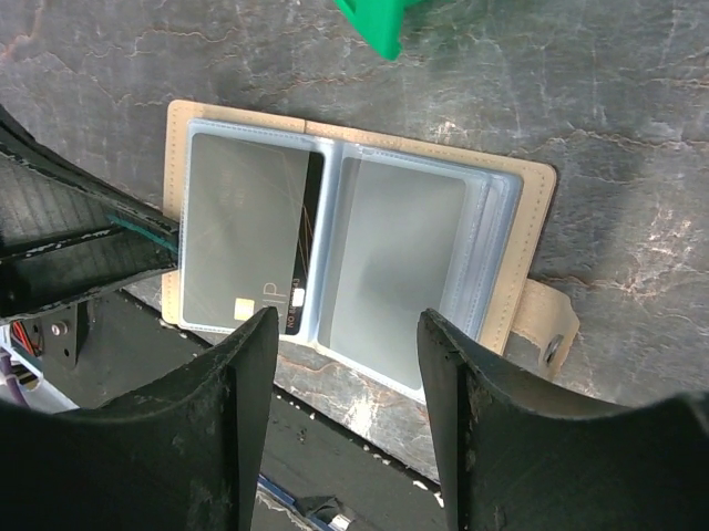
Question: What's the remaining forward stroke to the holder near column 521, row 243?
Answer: The forward distance from the fingertips along the tool axis to the holder near column 521, row 243 is 2.5 centimeters.

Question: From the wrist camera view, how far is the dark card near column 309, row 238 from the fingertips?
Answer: Distance from the claw tips to the dark card near column 309, row 238 is estimated at 5.5 centimeters.

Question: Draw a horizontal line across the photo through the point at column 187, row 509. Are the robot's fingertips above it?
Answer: Yes.

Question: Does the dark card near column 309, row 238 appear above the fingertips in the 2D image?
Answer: Yes.

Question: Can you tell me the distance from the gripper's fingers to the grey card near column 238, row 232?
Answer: Distance from the claw tips to the grey card near column 238, row 232 is estimated at 7.0 centimeters.

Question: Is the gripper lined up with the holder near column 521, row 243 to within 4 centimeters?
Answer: No.

